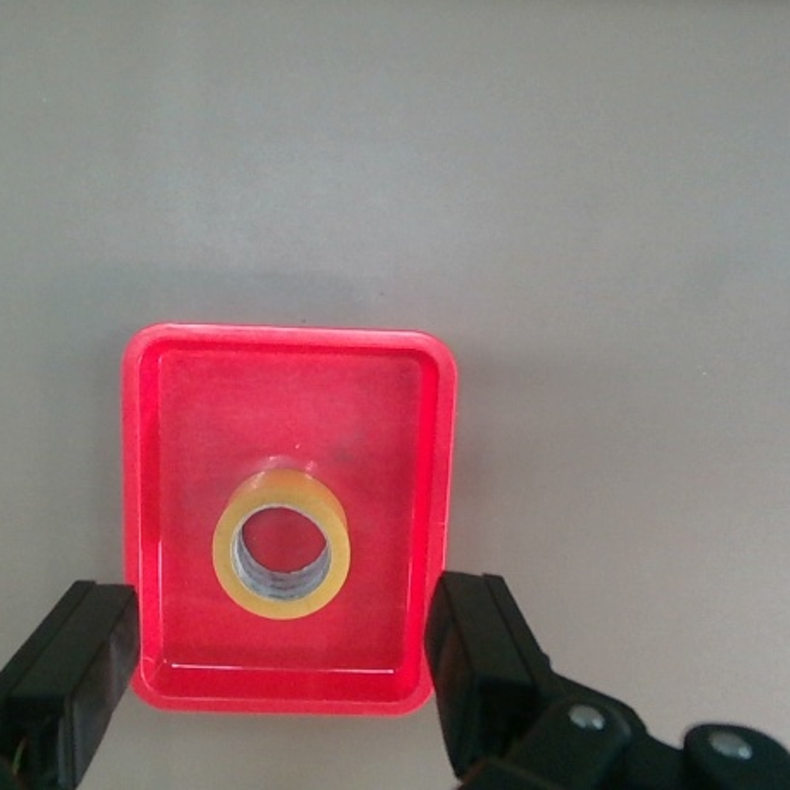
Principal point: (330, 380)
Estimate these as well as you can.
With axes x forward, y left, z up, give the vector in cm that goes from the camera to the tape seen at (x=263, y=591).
(54.9, 5.5, -17.5)

